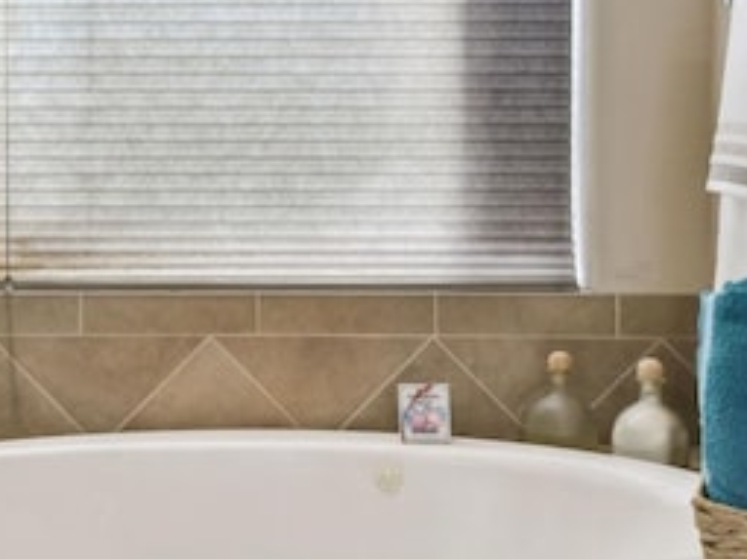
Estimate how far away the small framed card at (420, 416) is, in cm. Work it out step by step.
Endpoints: (425, 382), (425, 443)
Physical span ≈ 10.5 cm
Span in pixels = 443 - 382 = 61 px
Focal length ≈ 1140 px
Distance = focal length · physical span / span in pixels = 1140 · 10.5 / 61 = 196.2 cm
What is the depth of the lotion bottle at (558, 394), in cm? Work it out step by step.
Endpoints: (558, 350), (558, 446)
Physical span ≈ 16.8 cm
Span in pixels = 446 - 350 = 96 px
Distance = focal length · physical span / span in pixels = 1140 · 16.8 / 96 = 199.5 cm
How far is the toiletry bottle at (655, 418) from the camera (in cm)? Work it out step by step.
Endpoints: (650, 355), (650, 461)
Physical span ≈ 17.7 cm
Span in pixels = 461 - 355 = 106 px
Distance = focal length · physical span / span in pixels = 1140 · 17.7 / 106 = 190.4 cm
